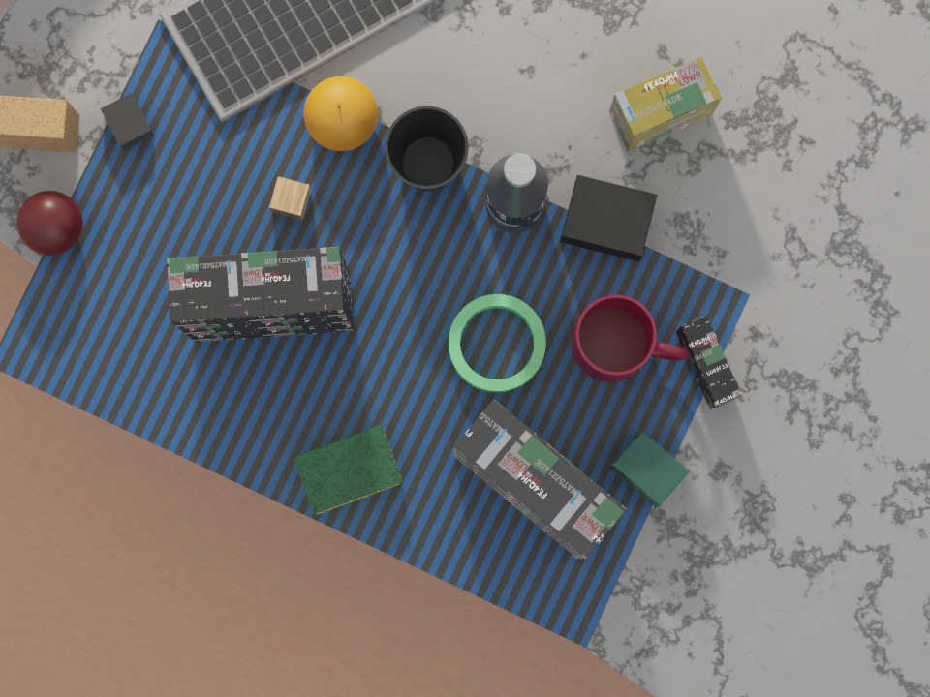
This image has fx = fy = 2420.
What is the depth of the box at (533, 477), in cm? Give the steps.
True size ≈ 16.1 cm
Edge pixels: (472, 426), (604, 535)
Apparent size = √((604 - 472)² + (535 - 426)²) = 171 px
Depth = focal length × true size / apparent size = 2420 × 16.1 / 171 = 227.8 cm
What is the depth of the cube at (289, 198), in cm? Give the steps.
True size ≈ 3.7 cm
Edge pixels: (285, 215), (295, 181)
Apparent size = √((295 - 285)² + (215 - 181)²) = 35 px
Depth = focal length × true size / apparent size = 2420 × 3.7 / 35 = 255.8 cm
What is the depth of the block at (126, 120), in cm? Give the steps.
True size ≈ 4.8 cm
Edge pixels: (116, 101), (138, 142)
Apparent size = √((138 - 116)² + (142 - 101)²) = 47 px
Depth = focal length × true size / apparent size = 2420 × 4.8 / 47 = 247.1 cm
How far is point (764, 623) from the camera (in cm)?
246.5
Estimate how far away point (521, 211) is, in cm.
235.7
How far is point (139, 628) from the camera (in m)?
3.096
